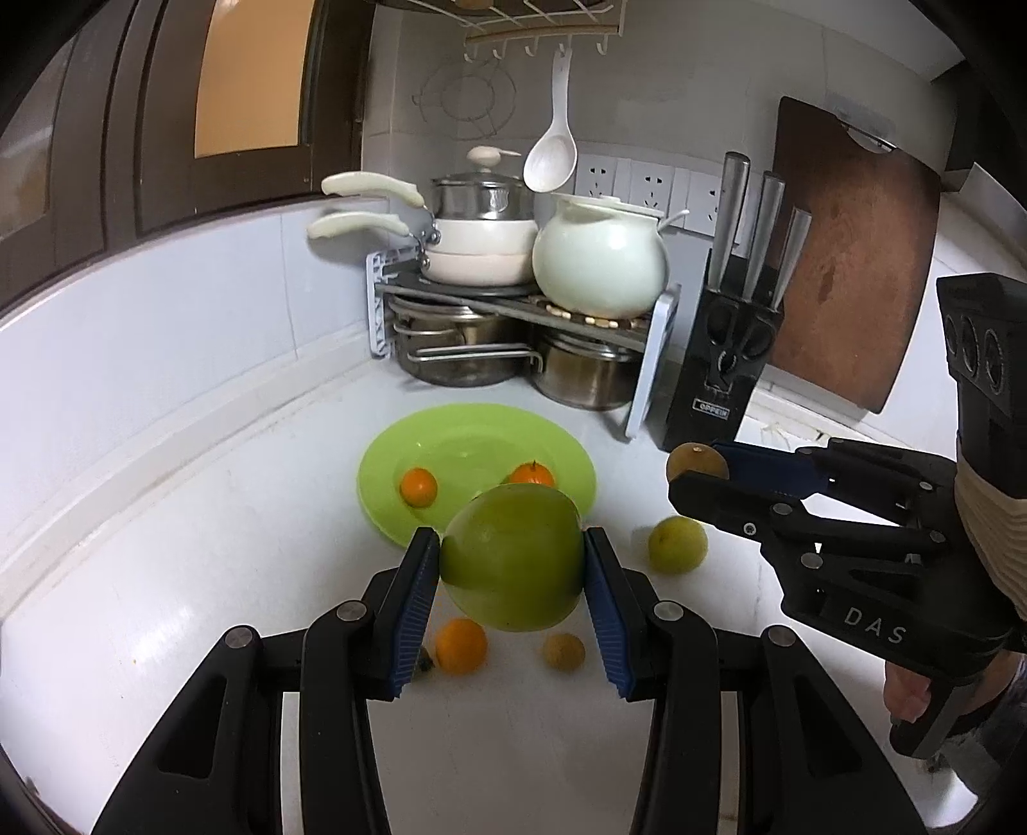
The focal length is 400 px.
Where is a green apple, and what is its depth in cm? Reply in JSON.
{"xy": [511, 563], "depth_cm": 10.3}
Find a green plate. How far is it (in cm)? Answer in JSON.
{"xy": [468, 444], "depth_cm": 41.9}
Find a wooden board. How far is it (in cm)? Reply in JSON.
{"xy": [825, 306], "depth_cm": 38.3}
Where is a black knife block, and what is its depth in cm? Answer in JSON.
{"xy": [732, 337], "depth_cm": 33.3}
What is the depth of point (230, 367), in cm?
39.0
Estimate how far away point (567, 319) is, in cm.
40.8
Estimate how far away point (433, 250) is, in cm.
46.1
